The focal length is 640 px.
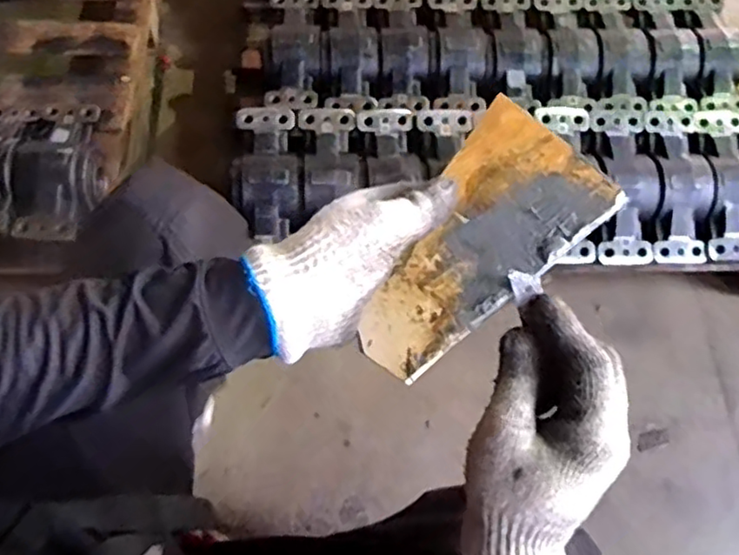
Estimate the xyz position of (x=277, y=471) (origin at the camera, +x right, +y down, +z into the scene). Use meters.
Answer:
(-0.132, 0.280, 0.919)

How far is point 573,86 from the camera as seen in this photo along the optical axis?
102.5 centimetres

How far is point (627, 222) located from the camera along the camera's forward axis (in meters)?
0.91

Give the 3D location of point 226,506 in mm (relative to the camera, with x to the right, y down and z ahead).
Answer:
(-199, 319, 890)

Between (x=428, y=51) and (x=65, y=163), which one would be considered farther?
(x=428, y=51)

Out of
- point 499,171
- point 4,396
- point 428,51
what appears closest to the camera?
point 4,396

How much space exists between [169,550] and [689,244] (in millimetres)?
786

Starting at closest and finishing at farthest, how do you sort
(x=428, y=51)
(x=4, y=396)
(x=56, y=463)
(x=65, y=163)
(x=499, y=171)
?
(x=4, y=396)
(x=499, y=171)
(x=56, y=463)
(x=65, y=163)
(x=428, y=51)

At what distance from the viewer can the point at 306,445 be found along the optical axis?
936 millimetres

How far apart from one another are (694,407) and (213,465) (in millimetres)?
717

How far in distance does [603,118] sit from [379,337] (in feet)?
2.30

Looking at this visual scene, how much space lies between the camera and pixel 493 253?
395 millimetres

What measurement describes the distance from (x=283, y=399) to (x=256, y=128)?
15.87 inches

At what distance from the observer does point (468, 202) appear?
1.353 feet

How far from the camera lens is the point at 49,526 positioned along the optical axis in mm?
501

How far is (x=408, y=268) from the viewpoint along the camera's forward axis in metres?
0.41

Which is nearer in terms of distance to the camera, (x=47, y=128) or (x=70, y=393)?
(x=70, y=393)

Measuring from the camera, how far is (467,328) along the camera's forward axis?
0.38 metres

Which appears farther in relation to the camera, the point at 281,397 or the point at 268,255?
the point at 281,397

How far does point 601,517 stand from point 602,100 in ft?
2.06

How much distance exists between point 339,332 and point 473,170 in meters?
0.14

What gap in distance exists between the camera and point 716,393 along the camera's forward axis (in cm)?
96.9

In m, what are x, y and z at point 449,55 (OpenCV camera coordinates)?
(0.126, -0.351, 1.009)
